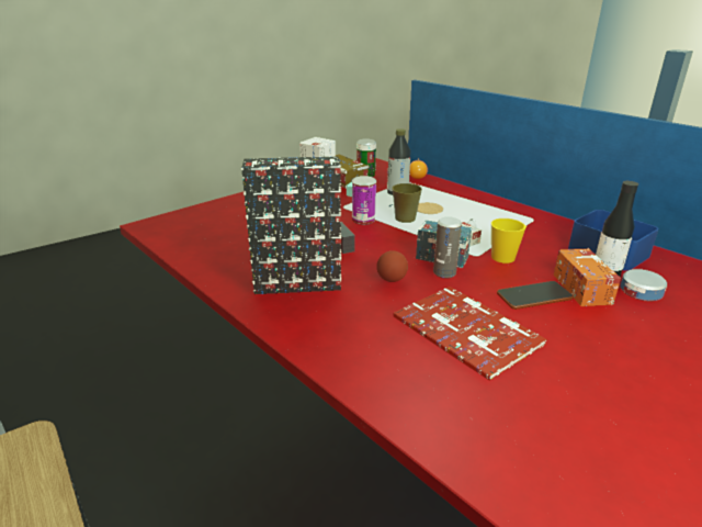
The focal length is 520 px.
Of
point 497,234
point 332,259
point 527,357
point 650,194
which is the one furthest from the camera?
point 650,194

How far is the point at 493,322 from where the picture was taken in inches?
40.14

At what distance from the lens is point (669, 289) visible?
115.0 centimetres

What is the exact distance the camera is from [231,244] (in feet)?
4.400

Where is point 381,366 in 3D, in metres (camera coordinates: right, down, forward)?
(0.053, 0.181, 0.918)

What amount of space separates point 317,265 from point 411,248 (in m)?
0.315

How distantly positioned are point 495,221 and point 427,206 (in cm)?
32.1

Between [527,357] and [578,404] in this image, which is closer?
[578,404]

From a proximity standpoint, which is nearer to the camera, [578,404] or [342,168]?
[578,404]

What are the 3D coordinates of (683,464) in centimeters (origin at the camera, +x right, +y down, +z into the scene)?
(46.9, 28.4, 73.2)

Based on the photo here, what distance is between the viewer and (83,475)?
1.647 meters

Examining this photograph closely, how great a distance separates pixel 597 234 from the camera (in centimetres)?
124.7

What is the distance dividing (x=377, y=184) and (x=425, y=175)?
172 mm

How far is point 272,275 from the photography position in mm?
1107

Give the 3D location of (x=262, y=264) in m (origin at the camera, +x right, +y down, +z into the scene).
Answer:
(-0.186, 0.001, 1.092)

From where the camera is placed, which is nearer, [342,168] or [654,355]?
[654,355]

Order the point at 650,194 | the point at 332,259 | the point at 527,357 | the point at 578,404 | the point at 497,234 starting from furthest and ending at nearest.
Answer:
the point at 650,194
the point at 497,234
the point at 332,259
the point at 527,357
the point at 578,404

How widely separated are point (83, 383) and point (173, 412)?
1.391 feet

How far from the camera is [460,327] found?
1.003 metres

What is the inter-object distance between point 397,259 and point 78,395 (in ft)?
4.902

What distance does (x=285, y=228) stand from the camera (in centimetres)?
105.9

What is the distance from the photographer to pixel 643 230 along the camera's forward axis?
4.217 feet

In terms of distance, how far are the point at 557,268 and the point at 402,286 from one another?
35.9 cm
